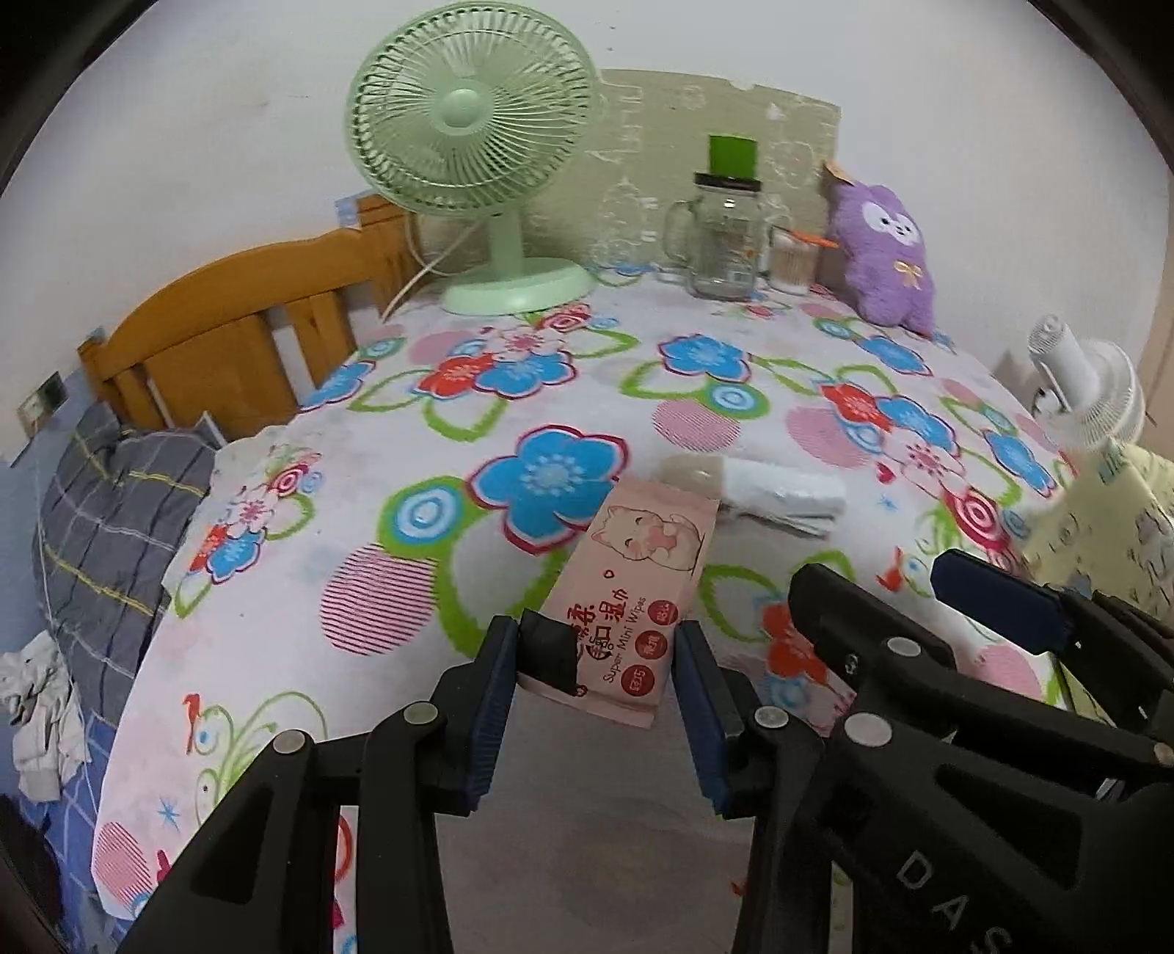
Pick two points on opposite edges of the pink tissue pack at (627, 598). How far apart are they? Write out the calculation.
Physical span ~ 3.8 cm
Edges: (560, 575), (683, 617)
Apparent span = sqrt((683 - 560)**2 + (617 - 575)**2) = 130 px
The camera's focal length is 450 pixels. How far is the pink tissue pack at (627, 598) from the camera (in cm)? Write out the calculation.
Depth = focal length * physical span / apparent span = 450 * 3.8 / 130 = 13.2 cm
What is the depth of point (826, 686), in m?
0.145
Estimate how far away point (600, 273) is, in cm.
51.0
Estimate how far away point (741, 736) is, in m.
0.072
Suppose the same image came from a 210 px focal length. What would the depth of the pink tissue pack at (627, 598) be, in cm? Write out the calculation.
Depth = focal length * physical span / apparent span = 210 * 3.8 / 130 = 6.1 cm
